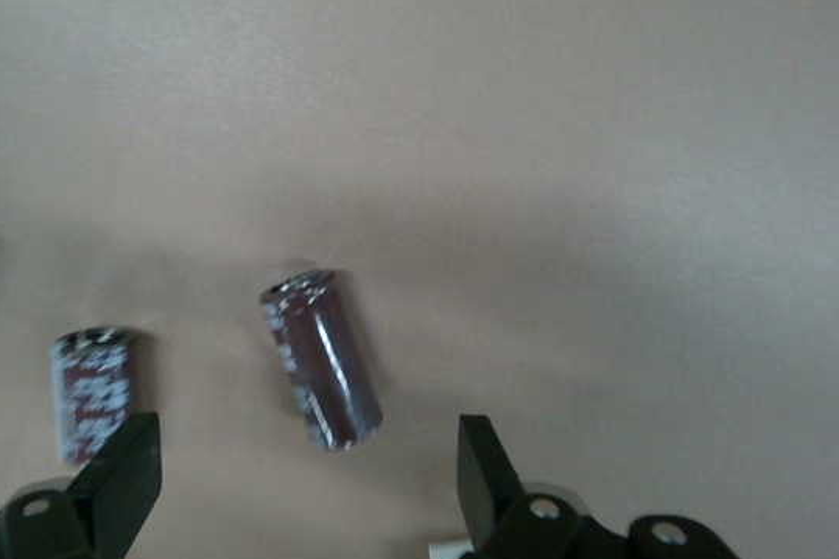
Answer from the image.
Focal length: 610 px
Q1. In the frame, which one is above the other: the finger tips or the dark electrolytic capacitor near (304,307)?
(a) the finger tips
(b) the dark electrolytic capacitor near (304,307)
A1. b

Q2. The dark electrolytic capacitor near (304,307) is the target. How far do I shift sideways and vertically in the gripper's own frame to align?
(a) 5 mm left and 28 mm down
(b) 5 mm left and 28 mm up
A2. b

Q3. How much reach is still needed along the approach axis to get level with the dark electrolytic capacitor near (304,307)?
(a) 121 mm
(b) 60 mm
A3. b

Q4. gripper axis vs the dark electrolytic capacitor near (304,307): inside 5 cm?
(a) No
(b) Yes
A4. b

